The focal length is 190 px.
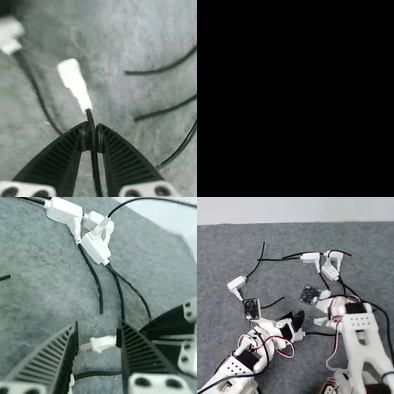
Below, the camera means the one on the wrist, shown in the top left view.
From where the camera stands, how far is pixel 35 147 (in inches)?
6.64

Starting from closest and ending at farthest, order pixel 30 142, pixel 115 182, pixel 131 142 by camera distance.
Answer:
pixel 115 182, pixel 30 142, pixel 131 142

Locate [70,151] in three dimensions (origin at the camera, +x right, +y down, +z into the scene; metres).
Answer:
(-0.015, 0.029, 0.103)

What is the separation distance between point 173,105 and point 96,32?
0.11 m

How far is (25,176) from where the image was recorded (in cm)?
8.0

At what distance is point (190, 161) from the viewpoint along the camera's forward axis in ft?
0.77

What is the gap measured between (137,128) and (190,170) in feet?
0.36

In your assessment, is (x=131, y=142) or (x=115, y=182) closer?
(x=115, y=182)

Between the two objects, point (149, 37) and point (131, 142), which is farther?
point (131, 142)

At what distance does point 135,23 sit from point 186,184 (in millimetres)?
214

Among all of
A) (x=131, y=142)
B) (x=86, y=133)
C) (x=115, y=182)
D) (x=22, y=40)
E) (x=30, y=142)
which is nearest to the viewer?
(x=115, y=182)

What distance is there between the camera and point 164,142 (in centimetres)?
21.1

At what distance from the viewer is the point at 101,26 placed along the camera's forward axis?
0.499ft

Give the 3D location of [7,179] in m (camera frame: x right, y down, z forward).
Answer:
(-0.082, 0.073, 0.171)

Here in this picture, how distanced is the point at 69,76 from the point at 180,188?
0.21m

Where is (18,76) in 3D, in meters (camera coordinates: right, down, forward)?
(-0.062, -0.017, 0.147)

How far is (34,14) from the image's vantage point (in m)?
0.14

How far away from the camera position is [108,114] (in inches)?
7.04

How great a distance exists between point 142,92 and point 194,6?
0.297 feet

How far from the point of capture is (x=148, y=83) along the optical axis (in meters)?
0.18

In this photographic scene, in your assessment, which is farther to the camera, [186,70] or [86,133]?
[186,70]

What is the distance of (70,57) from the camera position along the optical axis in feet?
0.50

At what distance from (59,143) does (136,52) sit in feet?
0.35
